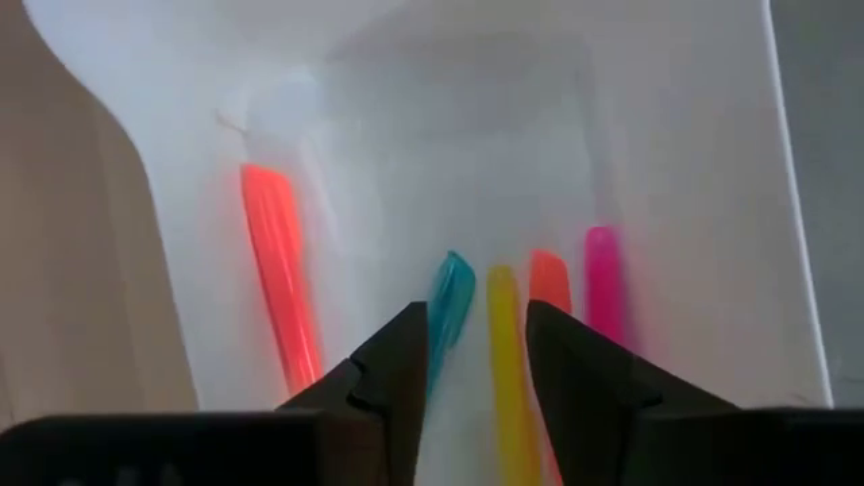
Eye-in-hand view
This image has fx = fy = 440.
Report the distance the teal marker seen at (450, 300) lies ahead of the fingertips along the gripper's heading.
The gripper's remaining advance to be level with the teal marker seen at (450, 300) is 4.1 cm.
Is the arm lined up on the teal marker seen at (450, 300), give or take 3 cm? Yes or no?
Yes
